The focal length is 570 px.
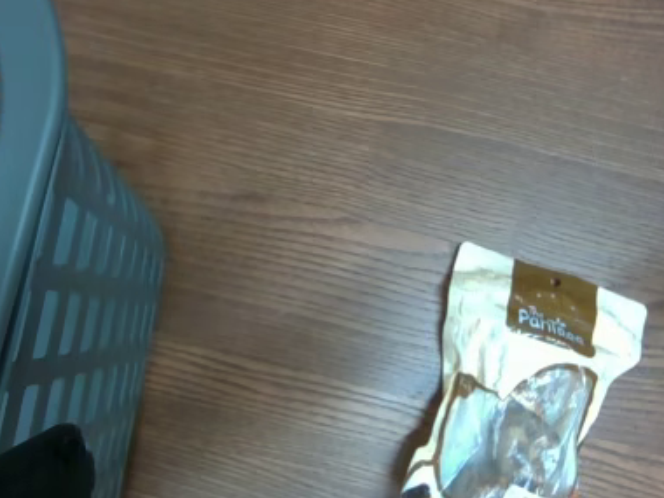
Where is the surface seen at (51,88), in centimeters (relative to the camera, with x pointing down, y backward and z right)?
(-4.5, -16.6, -7.9)

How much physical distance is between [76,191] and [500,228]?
12.20 inches

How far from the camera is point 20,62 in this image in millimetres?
167

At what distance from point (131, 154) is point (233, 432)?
0.748 feet

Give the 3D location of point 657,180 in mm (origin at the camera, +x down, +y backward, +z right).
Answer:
(-55, -440, 264)

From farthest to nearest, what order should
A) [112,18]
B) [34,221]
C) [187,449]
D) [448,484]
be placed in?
[112,18]
[187,449]
[448,484]
[34,221]

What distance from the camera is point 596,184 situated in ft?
1.448

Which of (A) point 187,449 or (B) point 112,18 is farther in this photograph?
(B) point 112,18

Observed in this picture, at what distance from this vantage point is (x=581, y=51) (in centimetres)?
45.8

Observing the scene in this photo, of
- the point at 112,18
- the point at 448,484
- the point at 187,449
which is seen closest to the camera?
the point at 448,484

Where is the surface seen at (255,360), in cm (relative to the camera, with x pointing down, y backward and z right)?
(8.4, -43.0, -5.6)

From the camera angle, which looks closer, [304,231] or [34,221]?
[34,221]

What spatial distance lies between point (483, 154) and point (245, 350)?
240 mm

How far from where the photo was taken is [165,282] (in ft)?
1.447

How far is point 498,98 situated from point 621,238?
149 millimetres

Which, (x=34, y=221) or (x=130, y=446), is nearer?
(x=34, y=221)

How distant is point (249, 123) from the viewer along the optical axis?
45.8 cm

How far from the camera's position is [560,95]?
1.487 ft

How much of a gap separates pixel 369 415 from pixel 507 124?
0.253m

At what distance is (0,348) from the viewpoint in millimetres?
157

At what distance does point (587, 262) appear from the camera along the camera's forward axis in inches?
17.02

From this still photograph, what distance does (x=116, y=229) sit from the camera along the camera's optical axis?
0.295 m

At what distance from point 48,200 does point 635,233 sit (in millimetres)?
417
